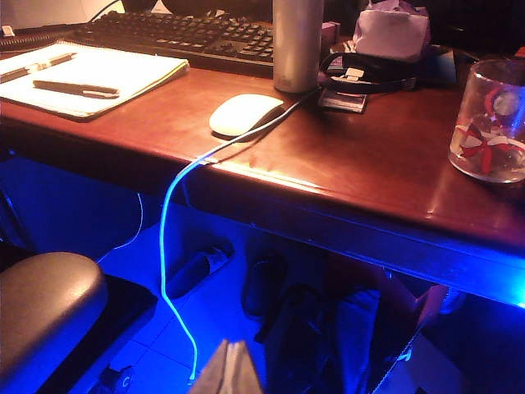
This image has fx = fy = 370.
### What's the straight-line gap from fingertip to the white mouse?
38 cm

